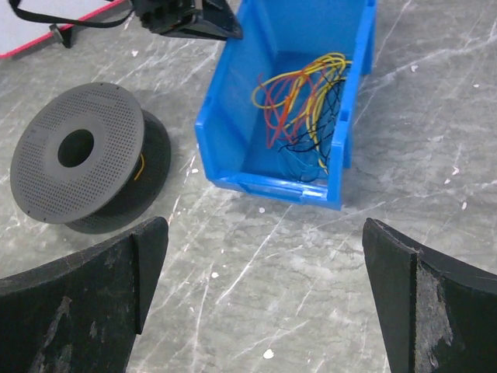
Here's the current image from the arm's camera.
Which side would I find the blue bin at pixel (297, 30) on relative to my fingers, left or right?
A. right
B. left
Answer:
A
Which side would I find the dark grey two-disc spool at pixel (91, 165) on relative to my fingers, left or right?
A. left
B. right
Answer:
A
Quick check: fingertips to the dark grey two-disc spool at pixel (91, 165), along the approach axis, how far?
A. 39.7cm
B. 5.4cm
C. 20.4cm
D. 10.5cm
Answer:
C
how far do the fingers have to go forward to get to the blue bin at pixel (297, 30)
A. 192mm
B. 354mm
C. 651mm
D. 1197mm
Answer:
B
